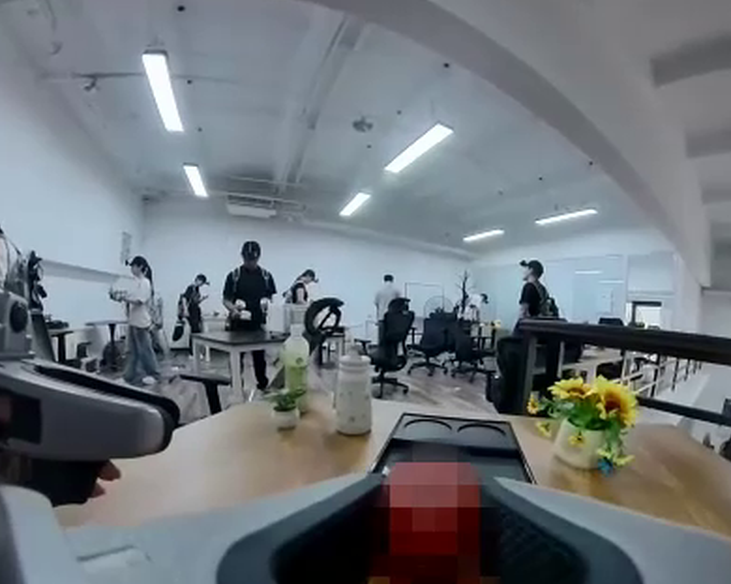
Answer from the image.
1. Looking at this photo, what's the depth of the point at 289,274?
about 580cm
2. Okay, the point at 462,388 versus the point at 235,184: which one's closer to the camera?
the point at 462,388
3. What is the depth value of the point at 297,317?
about 263cm
